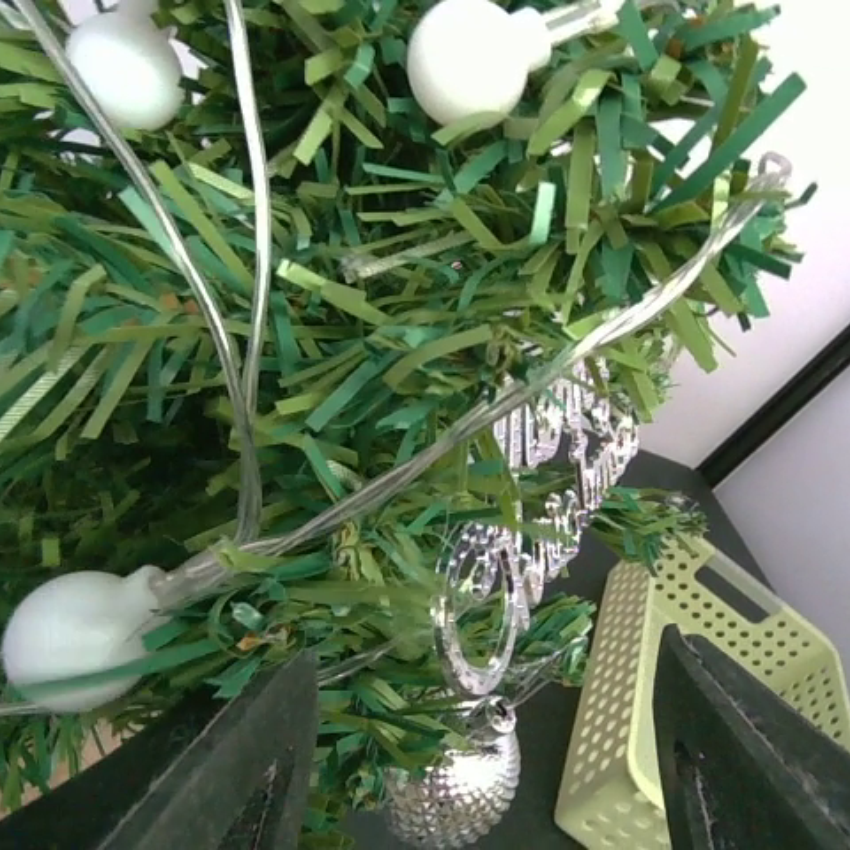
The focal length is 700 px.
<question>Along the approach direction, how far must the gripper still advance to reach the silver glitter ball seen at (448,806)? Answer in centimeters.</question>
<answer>about 6 centimeters</answer>
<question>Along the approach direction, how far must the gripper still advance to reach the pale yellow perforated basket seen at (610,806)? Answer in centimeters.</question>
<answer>about 19 centimeters</answer>
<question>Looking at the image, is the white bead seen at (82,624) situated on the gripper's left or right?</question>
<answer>left</answer>
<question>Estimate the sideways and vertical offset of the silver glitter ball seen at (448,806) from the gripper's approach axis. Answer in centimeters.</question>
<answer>1 centimeter to the left, then 11 centimeters down</answer>
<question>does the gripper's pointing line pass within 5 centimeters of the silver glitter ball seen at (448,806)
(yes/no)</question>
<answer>no</answer>
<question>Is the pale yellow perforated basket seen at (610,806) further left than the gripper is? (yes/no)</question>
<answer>no</answer>
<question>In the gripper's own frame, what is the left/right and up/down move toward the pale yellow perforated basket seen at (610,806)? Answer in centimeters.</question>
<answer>7 centimeters to the right, then 29 centimeters down</answer>
